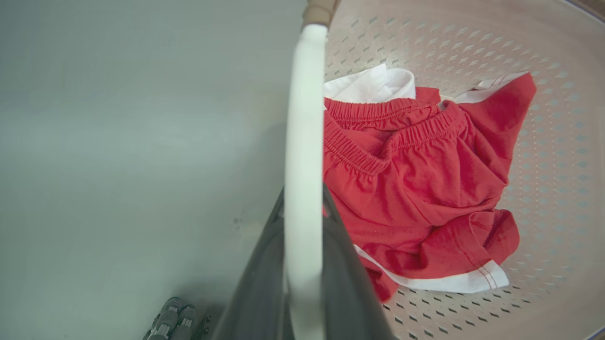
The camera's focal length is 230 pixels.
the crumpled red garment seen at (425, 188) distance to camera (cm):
19.1
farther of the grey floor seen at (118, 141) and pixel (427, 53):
grey floor seen at (118, 141)
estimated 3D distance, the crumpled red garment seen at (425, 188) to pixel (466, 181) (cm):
4.4
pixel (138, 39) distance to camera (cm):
30.8
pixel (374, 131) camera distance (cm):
19.9
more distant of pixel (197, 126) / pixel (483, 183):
pixel (197, 126)
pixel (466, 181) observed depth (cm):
20.1
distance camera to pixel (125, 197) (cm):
33.8
